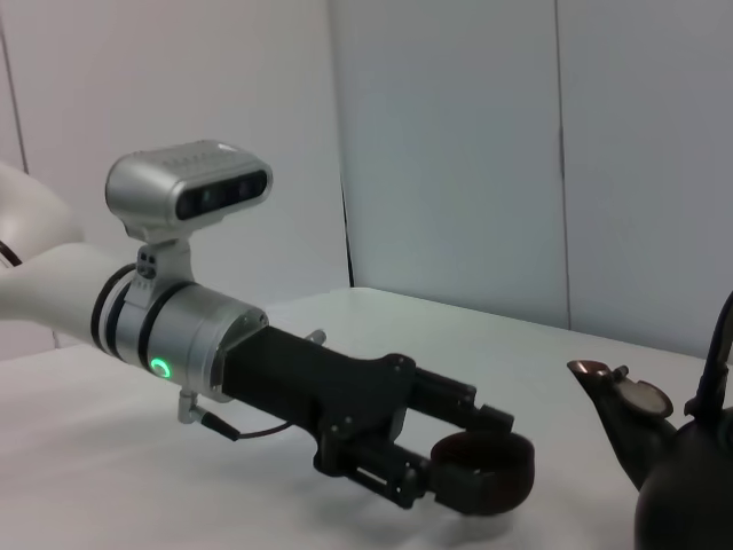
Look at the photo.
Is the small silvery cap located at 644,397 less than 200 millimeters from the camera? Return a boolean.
False
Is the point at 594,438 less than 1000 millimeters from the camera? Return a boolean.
True
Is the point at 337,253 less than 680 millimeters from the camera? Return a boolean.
False
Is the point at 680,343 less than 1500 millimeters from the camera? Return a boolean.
True
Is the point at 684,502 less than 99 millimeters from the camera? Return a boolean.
False
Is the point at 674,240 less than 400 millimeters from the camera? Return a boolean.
False
